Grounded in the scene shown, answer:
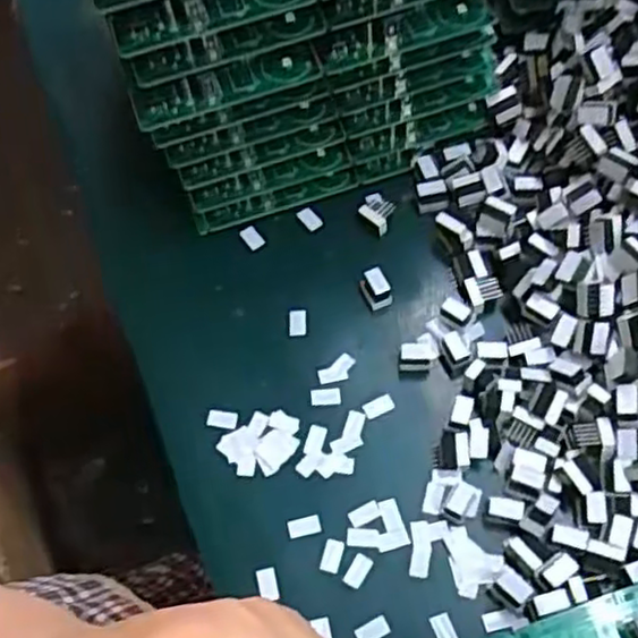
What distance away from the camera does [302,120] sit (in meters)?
0.316

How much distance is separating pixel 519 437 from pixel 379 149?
0.137 meters

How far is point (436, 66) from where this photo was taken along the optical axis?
0.318 m

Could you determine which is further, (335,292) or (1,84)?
(1,84)

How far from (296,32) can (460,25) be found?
6.3cm

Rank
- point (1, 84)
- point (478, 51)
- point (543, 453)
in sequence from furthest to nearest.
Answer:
point (1, 84), point (478, 51), point (543, 453)

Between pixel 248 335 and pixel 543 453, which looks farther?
pixel 248 335

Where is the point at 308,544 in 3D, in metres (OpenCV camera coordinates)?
(-0.004, 0.081, 0.281)

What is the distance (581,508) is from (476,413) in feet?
0.162

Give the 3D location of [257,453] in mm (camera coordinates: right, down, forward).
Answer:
(-23, 51, 298)

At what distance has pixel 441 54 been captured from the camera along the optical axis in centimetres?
31.2

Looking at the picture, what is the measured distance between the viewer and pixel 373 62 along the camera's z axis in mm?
303

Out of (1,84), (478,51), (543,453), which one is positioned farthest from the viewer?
(1,84)

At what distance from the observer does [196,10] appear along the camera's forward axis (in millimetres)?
271

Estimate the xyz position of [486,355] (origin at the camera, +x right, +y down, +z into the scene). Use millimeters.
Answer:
(64, 14, 301)

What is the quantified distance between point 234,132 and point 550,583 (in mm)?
199

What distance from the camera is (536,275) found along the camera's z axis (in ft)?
0.980

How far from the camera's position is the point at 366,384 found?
12.14 inches

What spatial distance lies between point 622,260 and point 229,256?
0.518 ft

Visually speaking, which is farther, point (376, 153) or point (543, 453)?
point (376, 153)

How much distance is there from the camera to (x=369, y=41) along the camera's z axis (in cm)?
29.7

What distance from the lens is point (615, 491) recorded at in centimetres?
27.0

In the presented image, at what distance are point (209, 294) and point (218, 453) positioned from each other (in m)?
0.070
